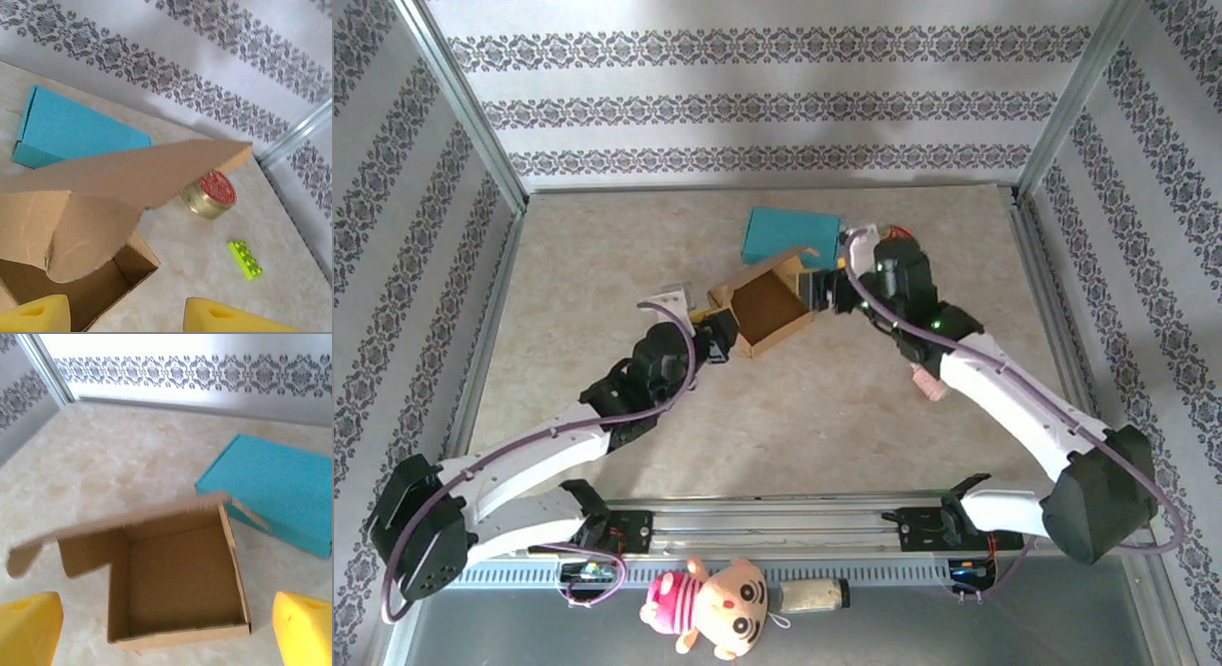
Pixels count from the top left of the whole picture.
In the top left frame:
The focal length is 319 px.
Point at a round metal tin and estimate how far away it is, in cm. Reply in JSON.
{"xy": [209, 194], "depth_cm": 50.1}
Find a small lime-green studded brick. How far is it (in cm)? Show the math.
Position in the image: (245, 259)
Edge pixels: (234, 240), (256, 276)
Span in the image = sqrt((256 - 234)^2 + (276 - 240)^2) = 42 px
Actual span ≈ 6.4 cm
Depth = focal length * actual span / span in the image = 319 * 6.4 / 42 = 48.6 cm
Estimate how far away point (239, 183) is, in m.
0.673
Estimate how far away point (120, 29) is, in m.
0.522
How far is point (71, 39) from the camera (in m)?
0.517
